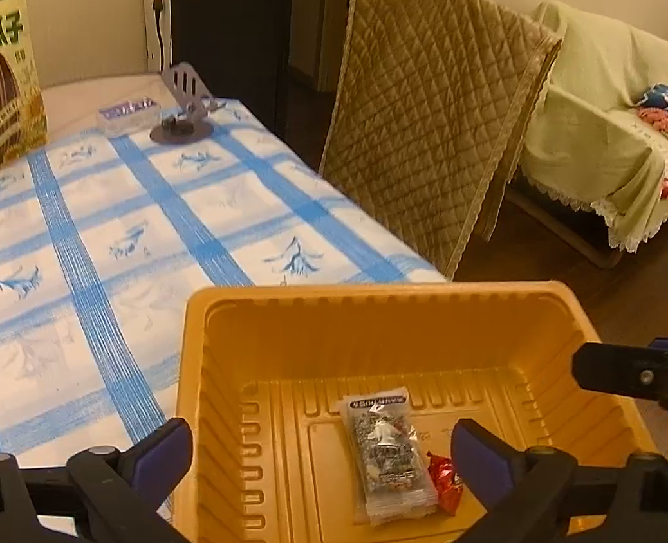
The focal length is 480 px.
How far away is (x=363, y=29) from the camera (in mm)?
888

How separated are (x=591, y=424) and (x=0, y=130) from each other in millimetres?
715

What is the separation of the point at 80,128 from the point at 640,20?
10.474 feet

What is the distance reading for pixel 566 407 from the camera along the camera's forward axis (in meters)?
0.30

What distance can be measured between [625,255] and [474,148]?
149.1 cm

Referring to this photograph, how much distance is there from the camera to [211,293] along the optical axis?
0.979 ft

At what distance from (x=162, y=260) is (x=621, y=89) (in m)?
2.58

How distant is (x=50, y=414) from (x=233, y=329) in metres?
0.15

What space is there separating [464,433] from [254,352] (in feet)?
0.68

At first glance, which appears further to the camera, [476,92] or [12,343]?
[476,92]

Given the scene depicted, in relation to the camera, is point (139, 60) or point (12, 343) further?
point (139, 60)

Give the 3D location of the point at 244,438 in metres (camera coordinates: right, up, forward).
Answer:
(-0.057, -0.106, 0.291)

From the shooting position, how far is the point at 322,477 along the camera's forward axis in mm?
277

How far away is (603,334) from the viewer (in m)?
1.49

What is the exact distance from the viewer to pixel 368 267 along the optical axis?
16.99 inches

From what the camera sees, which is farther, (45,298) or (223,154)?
(223,154)

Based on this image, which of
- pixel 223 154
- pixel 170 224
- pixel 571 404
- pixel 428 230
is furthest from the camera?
pixel 428 230

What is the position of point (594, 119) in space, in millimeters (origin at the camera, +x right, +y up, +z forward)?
(966, 579, 1545)

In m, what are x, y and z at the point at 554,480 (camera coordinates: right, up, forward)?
(0.043, -0.039, 0.079)

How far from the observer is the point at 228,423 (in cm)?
27.7

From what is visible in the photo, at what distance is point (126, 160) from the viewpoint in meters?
0.55

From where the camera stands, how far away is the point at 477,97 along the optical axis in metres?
0.77

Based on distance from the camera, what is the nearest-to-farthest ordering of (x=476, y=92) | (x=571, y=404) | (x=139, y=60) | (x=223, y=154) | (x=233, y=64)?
(x=571, y=404) < (x=223, y=154) < (x=476, y=92) < (x=233, y=64) < (x=139, y=60)
